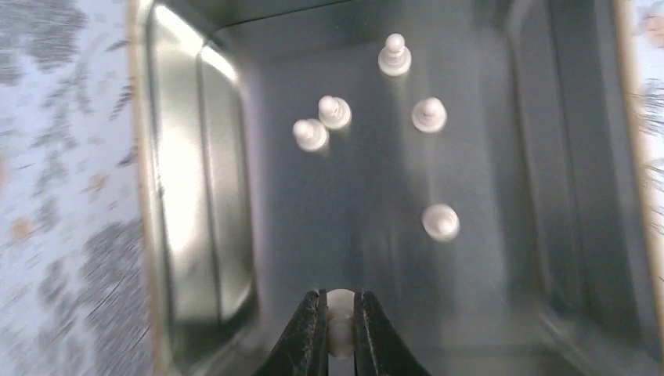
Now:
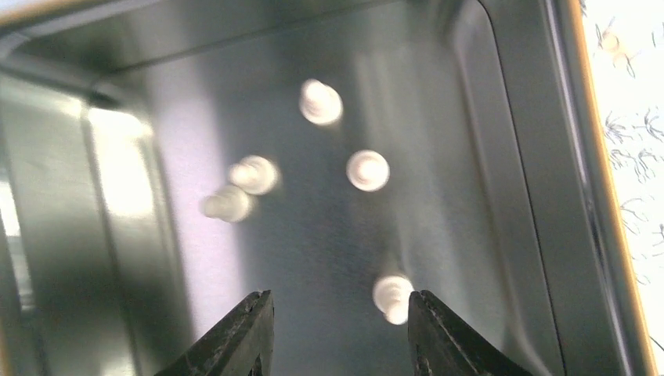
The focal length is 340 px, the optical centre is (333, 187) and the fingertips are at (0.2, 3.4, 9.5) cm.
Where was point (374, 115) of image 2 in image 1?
[437, 71]
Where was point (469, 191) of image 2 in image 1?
[512, 139]
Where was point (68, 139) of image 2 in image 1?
[187, 73]
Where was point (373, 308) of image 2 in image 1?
[422, 231]
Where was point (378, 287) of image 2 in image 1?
[427, 214]
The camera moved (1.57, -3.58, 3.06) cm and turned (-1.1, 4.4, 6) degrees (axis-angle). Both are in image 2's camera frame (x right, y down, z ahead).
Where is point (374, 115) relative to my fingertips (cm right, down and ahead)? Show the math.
Match in image 1: (437, 71)
Lens distortion: small
With the camera's turn undone = (437, 71) rotated by (1.1, -4.4, -6) degrees = (397, 57)
Shift in y = 57 − 115 = -58 px
Pixels from centre = 57 − 187 = -130 px
Depth = (focal length × move down − pixels from centre × move ahead) ÷ shift = (340 × (-3.58) − (-130) × 3.06) ÷ (-58) = (-1217.2 − (-397.8)) ÷ (-58) = -819.4 ÷ (-58) = 14.1 cm
Right of the camera = (x − centre x) × depth ÷ focal length = (374 − 333) × 14.1 ÷ 340 = 1.7 cm
Down from the camera = (y − centre y) × depth ÷ focal length = (115 − 187) × 14.1 ÷ 340 = -3.0 cm
Offset = (right, down, depth) − fingertips = (1.7, -3.0, 14.1) − (0.2, 3.4, 9.5) = (1.5, -6.4, 4.6) cm
Between the fingers? no
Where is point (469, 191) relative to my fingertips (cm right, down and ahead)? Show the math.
Match in image 1: (512, 139)
Lens distortion: small
With the camera's turn undone = (512, 139) rotated by (1.1, -4.4, -6) degrees = (474, 118)
Shift in y = 118 − 191 = -73 px
Pixels from centre = 118 − 187 = -69 px
Depth = (focal length × move down − pixels from centre × move ahead) ÷ shift = (340 × (-3.58) − (-69) × 3.06) ÷ (-73) = (-1217.2 − (-211.14)) ÷ (-73) = -1006.06 ÷ (-73) = 13.8 cm
Right of the camera = (x − centre x) × depth ÷ focal length = (469 − 333) × 13.8 ÷ 340 = 5.5 cm
Down from the camera = (y − centre y) × depth ÷ focal length = (191 − 187) × 13.8 ÷ 340 = 0.2 cm
Offset = (right, down, depth) − fingertips = (5.5, 0.2, 13.8) − (0.2, 3.4, 9.5) = (5.3, -3.2, 4.3) cm
Between the fingers? no
